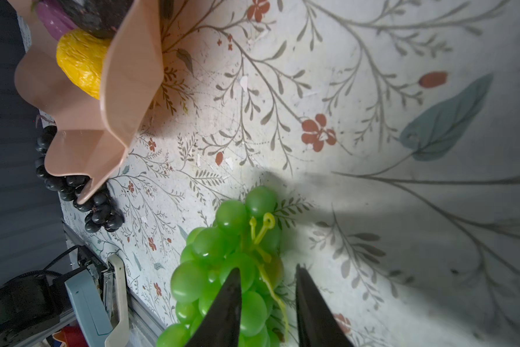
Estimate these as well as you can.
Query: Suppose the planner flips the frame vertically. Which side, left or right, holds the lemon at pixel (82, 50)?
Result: Left.
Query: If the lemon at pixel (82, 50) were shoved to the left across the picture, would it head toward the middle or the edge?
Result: The edge.
